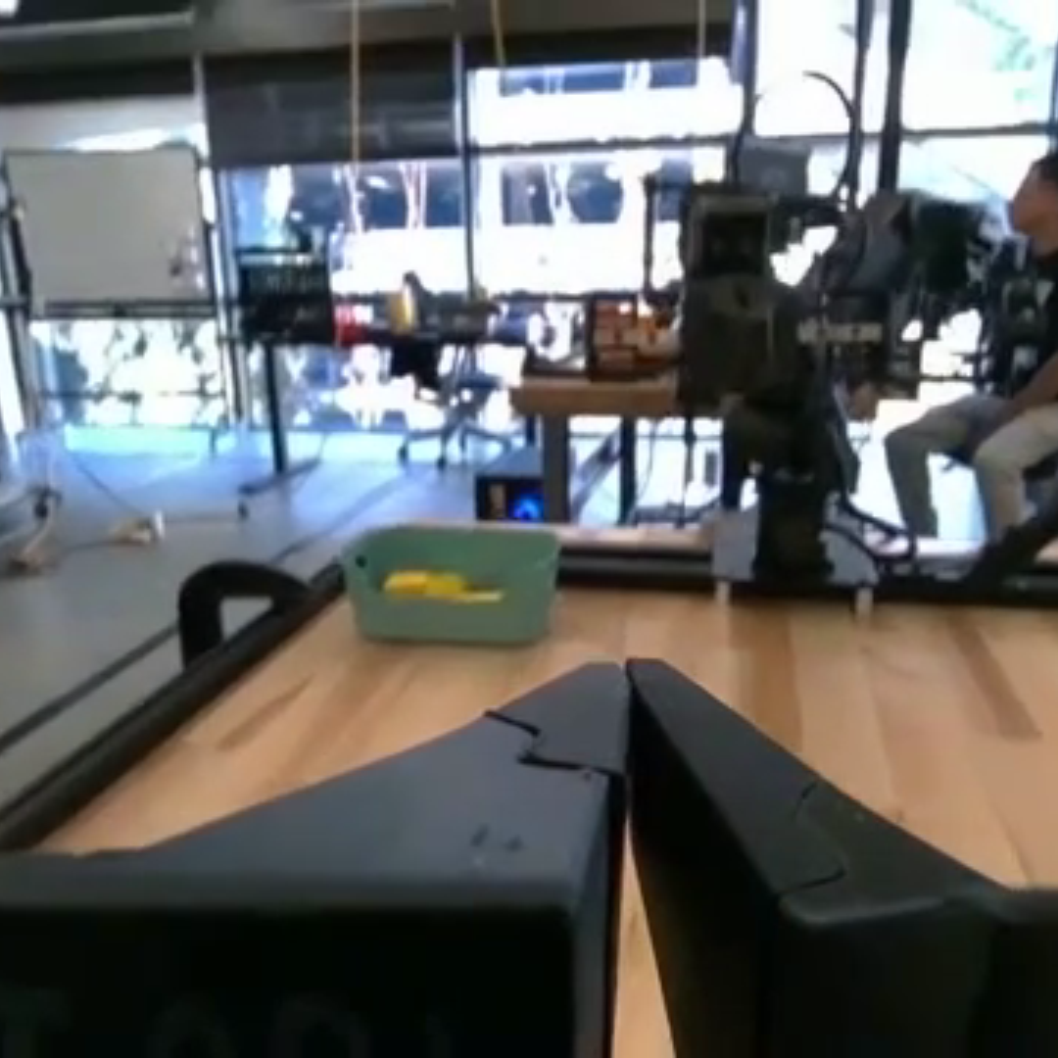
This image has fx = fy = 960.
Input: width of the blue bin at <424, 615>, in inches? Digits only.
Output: 5.9
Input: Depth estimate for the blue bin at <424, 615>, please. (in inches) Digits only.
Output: 26.7
